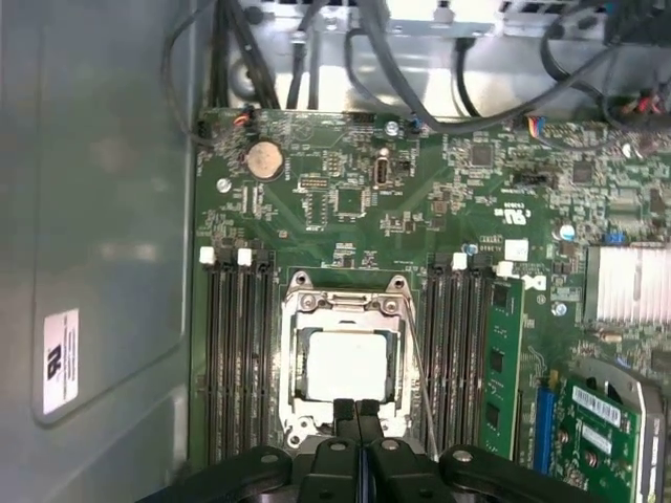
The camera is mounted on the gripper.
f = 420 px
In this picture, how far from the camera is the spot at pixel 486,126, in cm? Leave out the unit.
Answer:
22.7
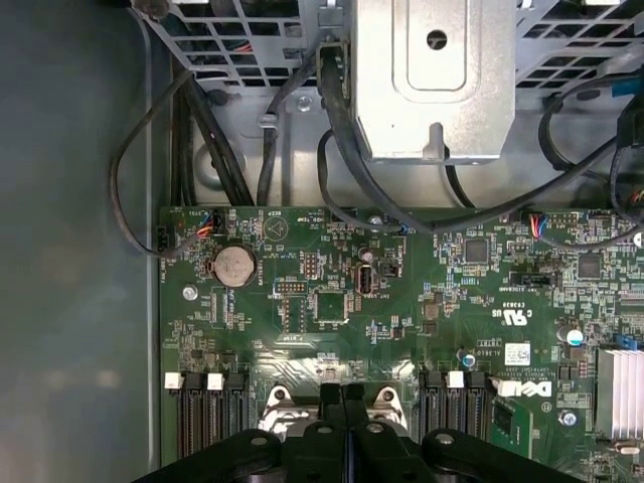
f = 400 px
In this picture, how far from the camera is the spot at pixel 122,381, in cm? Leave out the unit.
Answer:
17.4
